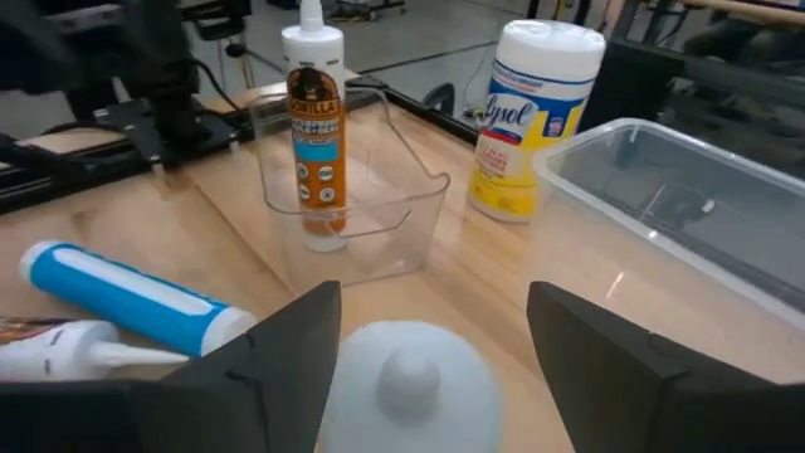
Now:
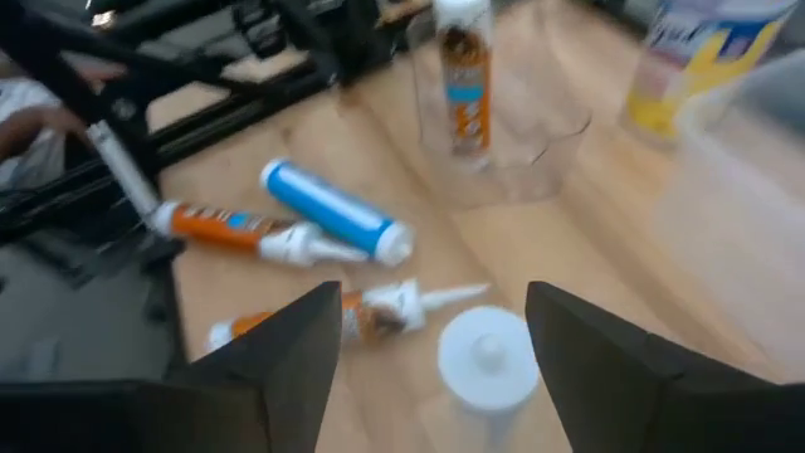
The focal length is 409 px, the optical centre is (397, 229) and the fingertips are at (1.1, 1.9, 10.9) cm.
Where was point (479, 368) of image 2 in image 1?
[392, 419]
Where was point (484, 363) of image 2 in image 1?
[403, 404]
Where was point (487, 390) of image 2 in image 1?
out of view
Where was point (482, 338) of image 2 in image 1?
[397, 353]
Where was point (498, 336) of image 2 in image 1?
[425, 347]
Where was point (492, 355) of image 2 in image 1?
[419, 382]
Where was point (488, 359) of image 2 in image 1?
[410, 394]
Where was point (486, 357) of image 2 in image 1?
[406, 392]
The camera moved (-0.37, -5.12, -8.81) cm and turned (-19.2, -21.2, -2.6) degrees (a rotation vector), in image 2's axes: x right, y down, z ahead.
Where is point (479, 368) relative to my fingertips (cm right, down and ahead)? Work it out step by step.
Match in image 1: (392, 419)
Lens distortion: small
Corrected for the turn = (392, 419) rotated by (19.2, 21.2, 2.6) degrees = (539, 278)
Shift in y = 278 − 368 = -90 px
Pixels from centre = 278 − 229 = 49 px
Depth = (focal length × move down − pixels from centre × move ahead) ÷ shift = (409 × (-5.12) − 49 × (-8.81)) ÷ (-90) = (-2094.08 − (-431.69)) ÷ (-90) = -1662.39 ÷ (-90) = 18.5 cm
Right of the camera = (x − centre x) × depth ÷ focal length = (479 − 397) × 18.5 ÷ 409 = 3.7 cm
Down from the camera = (y − centre y) × depth ÷ focal length = (368 − 229) × 18.5 ÷ 409 = 6.3 cm
Offset = (right, down, depth) − fingertips = (3.7, 6.3, 18.5) − (1.1, 1.9, 10.9) = (2.6, 4.4, 7.6) cm
Between the fingers? no
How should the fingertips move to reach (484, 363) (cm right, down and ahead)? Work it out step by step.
Match in image 1: (403, 404)
Lens distortion: small
Corrected for the turn = (403, 404) rotated by (19.2, 21.2, 2.6) degrees = (552, 266)
Shift in y = 266 − 363 = -97 px
Pixels from centre = 266 − 229 = 37 px
Depth = (focal length × move down − pixels from centre × move ahead) ÷ shift = (409 × (-5.12) − 37 × (-8.81)) ÷ (-97) = (-2094.08 − (-325.97)) ÷ (-97) = -1768.11 ÷ (-97) = 18.2 cm
Right of the camera = (x − centre x) × depth ÷ focal length = (484 − 397) × 18.2 ÷ 409 = 3.9 cm
Down from the camera = (y − centre y) × depth ÷ focal length = (363 − 229) × 18.2 ÷ 409 = 6.0 cm
Offset = (right, down, depth) − fingertips = (3.9, 6.0, 18.2) − (1.1, 1.9, 10.9) = (2.8, 4.1, 7.3) cm
Between the fingers? no
